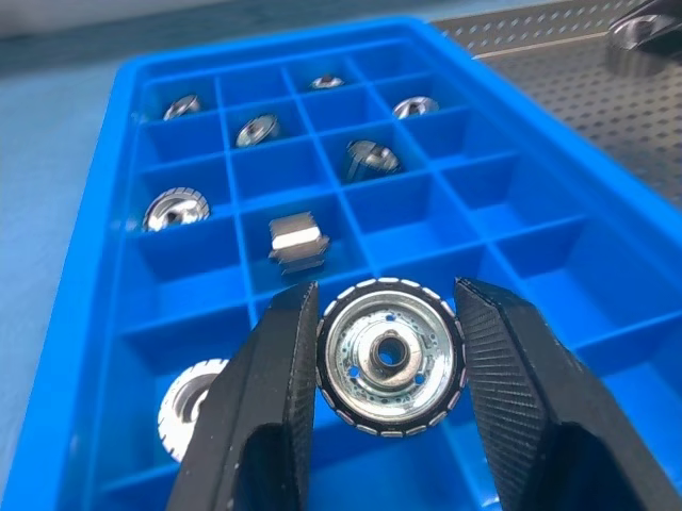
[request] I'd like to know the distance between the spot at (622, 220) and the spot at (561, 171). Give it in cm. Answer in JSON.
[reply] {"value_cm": 3.9}
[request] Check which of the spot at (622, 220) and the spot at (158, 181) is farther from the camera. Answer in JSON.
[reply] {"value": "spot at (158, 181)"}
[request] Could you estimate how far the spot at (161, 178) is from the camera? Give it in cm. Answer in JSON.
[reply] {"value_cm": 23.8}
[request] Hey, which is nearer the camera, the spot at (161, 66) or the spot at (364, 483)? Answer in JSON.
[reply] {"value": "spot at (364, 483)"}
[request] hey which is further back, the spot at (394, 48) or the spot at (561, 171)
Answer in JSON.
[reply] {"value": "spot at (394, 48)"}
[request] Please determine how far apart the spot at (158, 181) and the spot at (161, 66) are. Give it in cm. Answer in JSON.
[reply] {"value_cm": 11.7}
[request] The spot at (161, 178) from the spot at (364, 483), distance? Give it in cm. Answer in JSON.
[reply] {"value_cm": 19.3}
